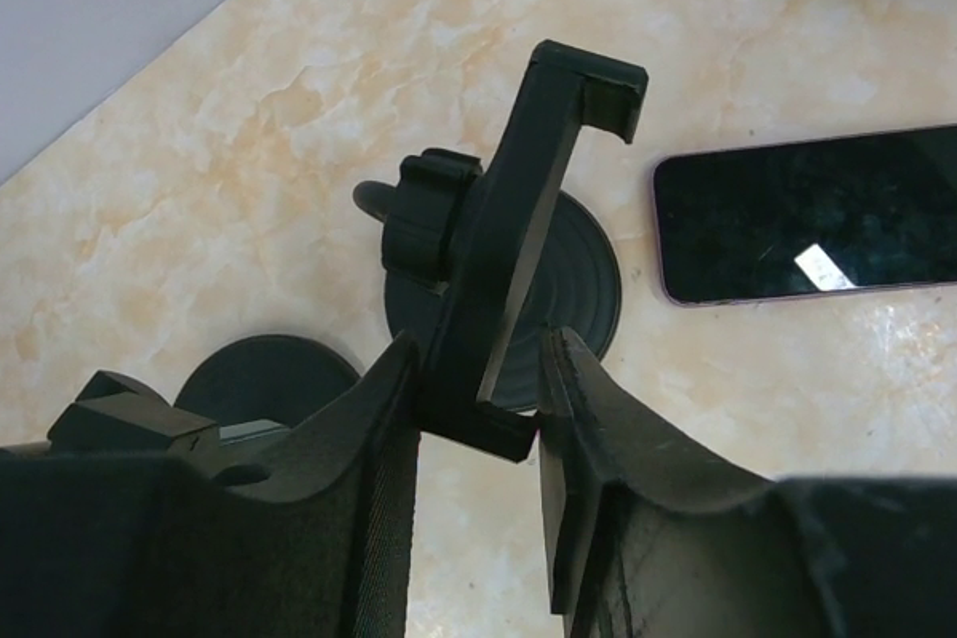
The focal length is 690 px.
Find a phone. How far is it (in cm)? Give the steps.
Location: (847, 213)
Edges: (820, 141), (837, 292)
Size in the image = sqrt((837 - 820)^2 + (292 - 141)^2) = 152 px
Real size: about 6.9 cm
Depth = focal length * real size / size in the image = 690 * 6.9 / 152 = 31.3 cm
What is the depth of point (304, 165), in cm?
36.8
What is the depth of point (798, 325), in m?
0.312
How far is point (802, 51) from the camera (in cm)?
32.9
